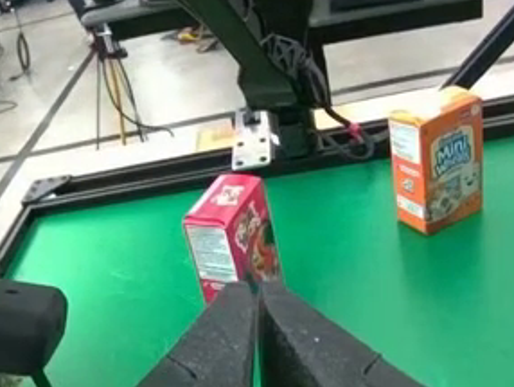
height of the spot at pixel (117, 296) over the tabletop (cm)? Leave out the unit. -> 0.0
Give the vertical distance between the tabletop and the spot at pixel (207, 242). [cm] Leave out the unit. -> 10.1
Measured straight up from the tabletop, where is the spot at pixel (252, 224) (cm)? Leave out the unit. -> 9.5
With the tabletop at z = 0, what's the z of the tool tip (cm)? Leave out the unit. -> 29.9
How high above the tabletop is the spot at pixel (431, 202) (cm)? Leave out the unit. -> 3.6
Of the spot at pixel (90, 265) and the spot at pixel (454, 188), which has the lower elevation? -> spot at pixel (90, 265)
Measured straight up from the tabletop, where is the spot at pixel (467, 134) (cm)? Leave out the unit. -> 8.8
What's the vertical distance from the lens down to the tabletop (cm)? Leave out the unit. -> 37.4
